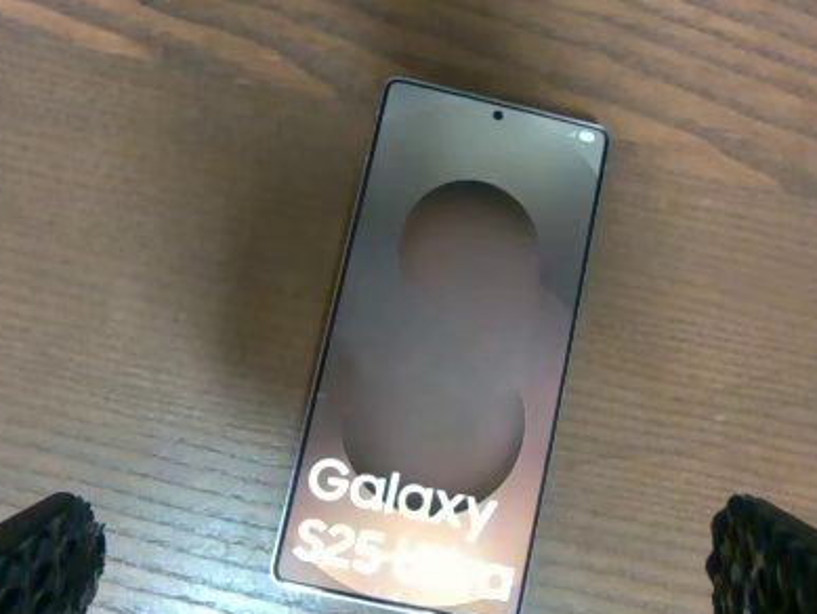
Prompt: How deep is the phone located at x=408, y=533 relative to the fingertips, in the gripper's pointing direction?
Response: ~8.2 centimeters

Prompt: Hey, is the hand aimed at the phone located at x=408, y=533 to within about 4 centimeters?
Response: no

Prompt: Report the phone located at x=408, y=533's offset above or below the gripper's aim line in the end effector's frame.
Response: 8.2 centimeters down

